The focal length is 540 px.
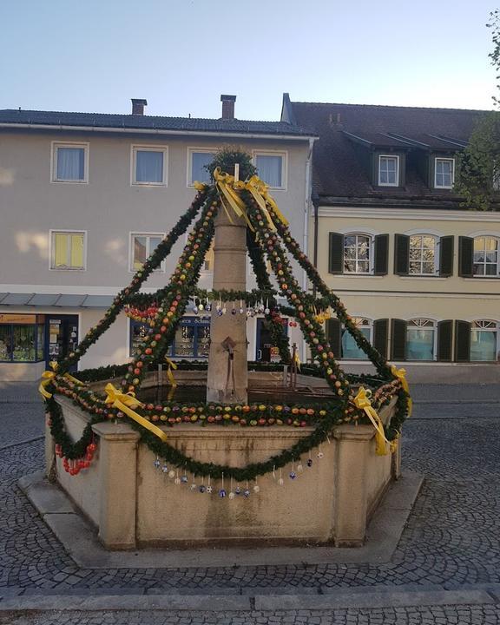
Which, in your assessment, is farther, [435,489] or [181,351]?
[181,351]

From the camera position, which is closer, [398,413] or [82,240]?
[398,413]

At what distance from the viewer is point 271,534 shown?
5.60 metres

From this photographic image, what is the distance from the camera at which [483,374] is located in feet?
66.5

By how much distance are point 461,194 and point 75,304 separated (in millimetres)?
13236

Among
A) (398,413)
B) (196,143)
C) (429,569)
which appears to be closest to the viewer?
(429,569)

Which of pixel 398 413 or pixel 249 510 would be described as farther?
pixel 398 413

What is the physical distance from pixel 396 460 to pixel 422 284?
1353 cm

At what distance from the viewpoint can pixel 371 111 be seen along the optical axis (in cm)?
2702

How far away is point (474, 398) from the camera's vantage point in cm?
1672

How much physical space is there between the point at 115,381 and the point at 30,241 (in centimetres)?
1290

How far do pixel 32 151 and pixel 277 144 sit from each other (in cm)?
894

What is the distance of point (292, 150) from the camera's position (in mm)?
19844

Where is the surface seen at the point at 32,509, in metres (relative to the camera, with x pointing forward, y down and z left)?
(6.51, 2.39, 2.63)

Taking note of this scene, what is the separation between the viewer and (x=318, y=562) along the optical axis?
5.25m

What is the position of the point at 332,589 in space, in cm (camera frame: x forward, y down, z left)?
(473, 244, -73)

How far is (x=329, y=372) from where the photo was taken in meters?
5.95

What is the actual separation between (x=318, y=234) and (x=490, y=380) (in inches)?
338

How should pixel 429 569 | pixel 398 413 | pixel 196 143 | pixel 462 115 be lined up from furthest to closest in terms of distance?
pixel 462 115, pixel 196 143, pixel 398 413, pixel 429 569

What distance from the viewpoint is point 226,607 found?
439 cm

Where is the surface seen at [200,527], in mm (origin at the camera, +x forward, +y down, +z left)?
(5531, 2213, 505)

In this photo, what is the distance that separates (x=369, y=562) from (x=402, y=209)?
1662 cm

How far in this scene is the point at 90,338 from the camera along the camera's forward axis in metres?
7.43
